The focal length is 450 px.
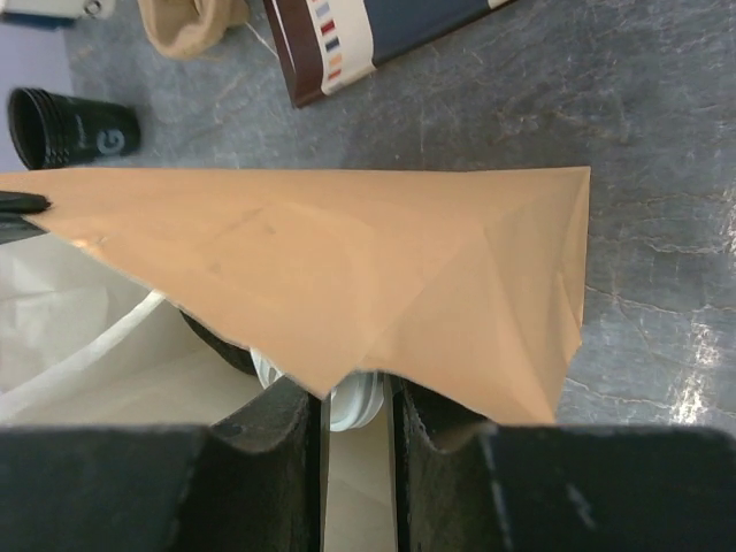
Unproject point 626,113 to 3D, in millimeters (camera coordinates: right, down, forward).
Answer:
(158, -99, 270)

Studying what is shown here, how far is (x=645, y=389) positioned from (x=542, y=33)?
245 mm

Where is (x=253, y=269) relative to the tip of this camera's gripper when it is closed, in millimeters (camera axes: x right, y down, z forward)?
(-26, -23, -36)

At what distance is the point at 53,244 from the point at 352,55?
0.845 feet

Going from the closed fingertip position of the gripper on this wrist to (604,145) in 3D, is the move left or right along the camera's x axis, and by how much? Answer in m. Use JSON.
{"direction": "right", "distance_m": 0.152}

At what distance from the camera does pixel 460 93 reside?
0.322m

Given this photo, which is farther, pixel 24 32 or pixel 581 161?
pixel 24 32

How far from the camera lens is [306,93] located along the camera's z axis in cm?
39.0

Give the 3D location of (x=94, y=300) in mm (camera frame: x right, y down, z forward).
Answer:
(-139, 12, 229)

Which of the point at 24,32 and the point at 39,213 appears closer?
the point at 39,213

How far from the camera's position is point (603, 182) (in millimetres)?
286

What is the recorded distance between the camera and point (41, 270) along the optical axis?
0.208 meters

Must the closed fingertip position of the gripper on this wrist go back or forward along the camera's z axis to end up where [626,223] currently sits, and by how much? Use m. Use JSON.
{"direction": "forward", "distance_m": 0.136}

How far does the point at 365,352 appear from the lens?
3.77 inches

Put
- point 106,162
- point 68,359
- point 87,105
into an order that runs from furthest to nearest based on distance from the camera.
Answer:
point 106,162 → point 87,105 → point 68,359

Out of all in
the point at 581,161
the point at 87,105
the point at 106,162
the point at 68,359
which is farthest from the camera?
the point at 106,162

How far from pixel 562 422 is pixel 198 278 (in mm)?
322

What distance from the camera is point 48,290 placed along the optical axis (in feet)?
0.697

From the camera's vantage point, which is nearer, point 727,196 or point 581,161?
point 727,196

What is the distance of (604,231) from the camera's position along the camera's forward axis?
29.3 cm

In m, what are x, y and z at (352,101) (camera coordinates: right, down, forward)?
(-0.011, -0.146, 0.373)

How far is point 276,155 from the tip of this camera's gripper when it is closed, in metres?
0.329

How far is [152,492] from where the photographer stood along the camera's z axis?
31 mm

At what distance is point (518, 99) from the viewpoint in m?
0.302

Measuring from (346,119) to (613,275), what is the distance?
239 mm

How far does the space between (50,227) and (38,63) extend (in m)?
0.675

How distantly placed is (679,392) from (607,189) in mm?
142
